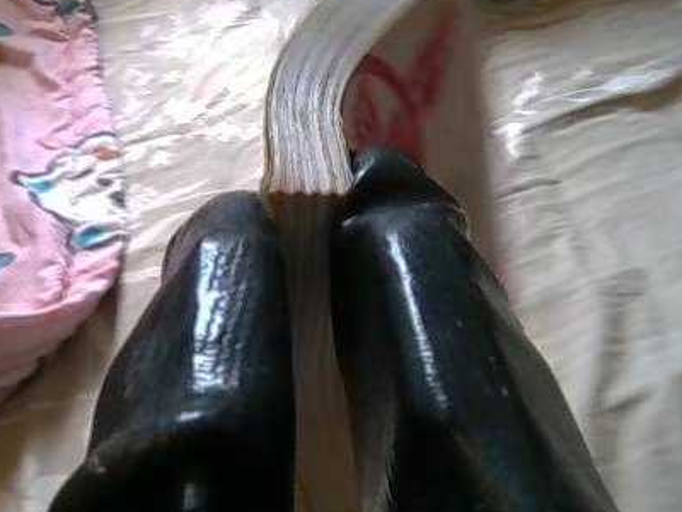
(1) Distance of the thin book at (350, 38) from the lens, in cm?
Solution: 10.1 centimeters
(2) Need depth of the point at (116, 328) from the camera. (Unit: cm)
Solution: 59.1 centimeters
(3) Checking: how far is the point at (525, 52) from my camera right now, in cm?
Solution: 83.4 centimeters
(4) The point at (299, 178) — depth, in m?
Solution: 0.079 meters
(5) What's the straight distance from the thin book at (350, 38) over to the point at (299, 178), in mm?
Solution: 32 millimeters
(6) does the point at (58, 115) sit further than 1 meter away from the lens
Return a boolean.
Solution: False
